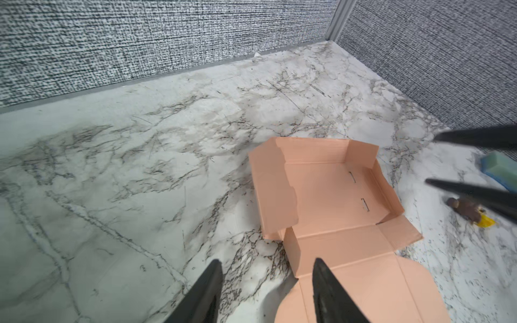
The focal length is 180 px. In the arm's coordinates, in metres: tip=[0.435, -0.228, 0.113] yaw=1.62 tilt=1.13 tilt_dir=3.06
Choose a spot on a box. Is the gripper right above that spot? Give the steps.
Box: at (331, 207)
Spot straight below the gripper: (236, 285)
Error right in the picture ≈ 0.121 m
Error up in the picture ≈ 0.086 m
Picture right, in the arm's axes = (cos(yaw), sin(yaw)) = (cos(1.62), sin(1.62)) = (-0.049, 0.999)
Picture up, in the arm's axes = (-sin(yaw), cos(yaw)) = (-0.999, -0.049)
Move = error right × picture right + error up × picture up = 0.121 × (-0.049, 0.999) + 0.086 × (-0.999, -0.049) = (-0.092, 0.117) m
Goal = tip + move = (0.435, -0.228) + (-0.092, 0.117) = (0.343, -0.111) m
Length of the move = √((-0.092)² + 0.117²) = 0.149 m
Lined up (within 0.02 m)? 0.149 ≥ 0.02, so no
